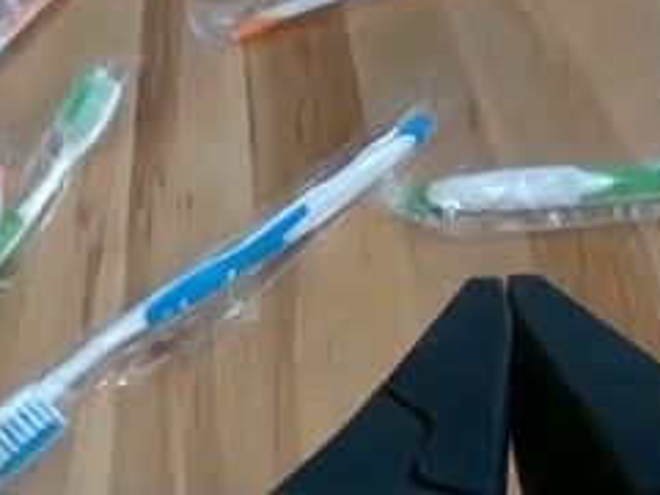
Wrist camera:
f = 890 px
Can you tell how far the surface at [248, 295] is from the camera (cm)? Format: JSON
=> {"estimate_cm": 29.1}
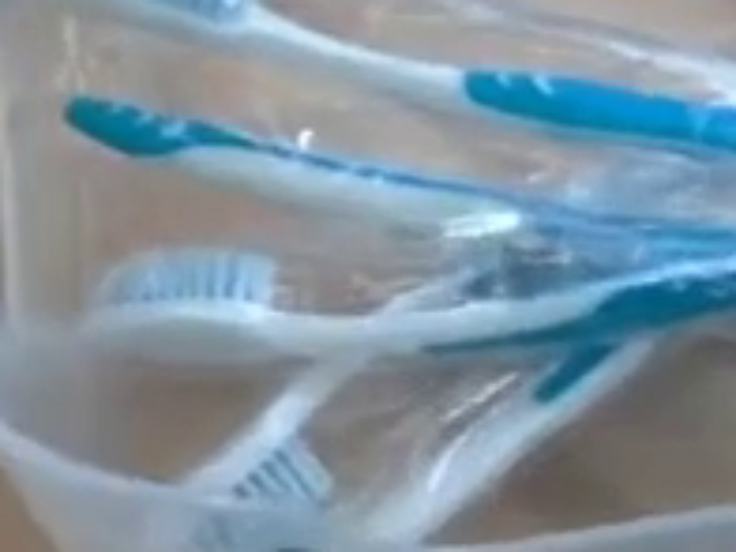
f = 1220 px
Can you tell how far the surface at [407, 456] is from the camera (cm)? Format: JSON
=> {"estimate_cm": 17.6}
